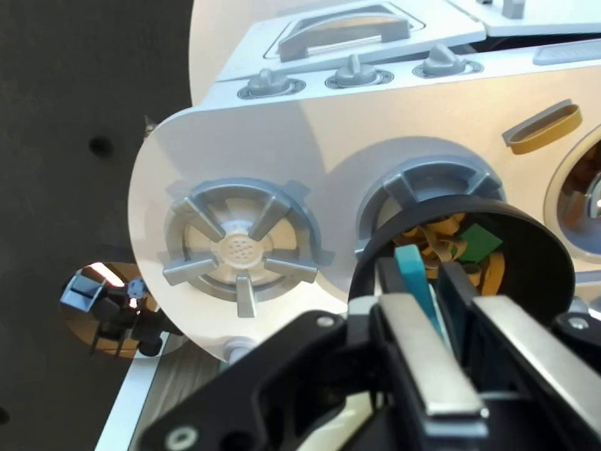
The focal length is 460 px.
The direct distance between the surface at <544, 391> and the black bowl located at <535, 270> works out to 298 mm.
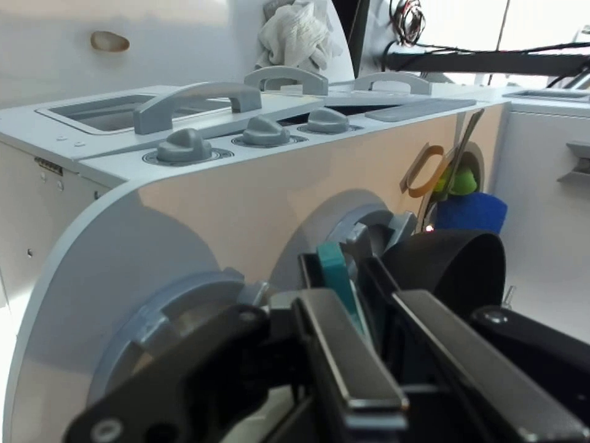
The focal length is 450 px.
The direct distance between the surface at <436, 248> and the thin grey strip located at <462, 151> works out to 199 mm.
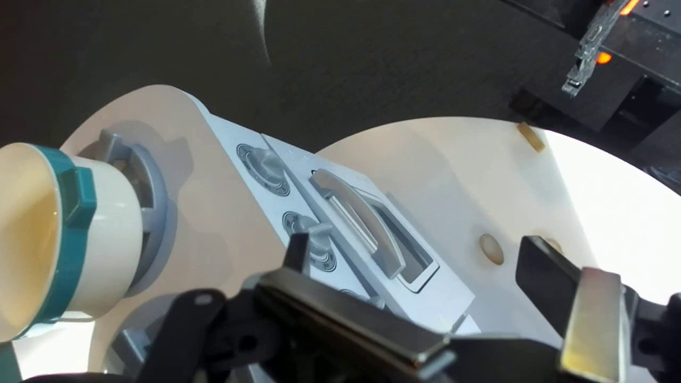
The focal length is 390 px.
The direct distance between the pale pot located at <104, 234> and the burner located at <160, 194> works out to 63 mm.
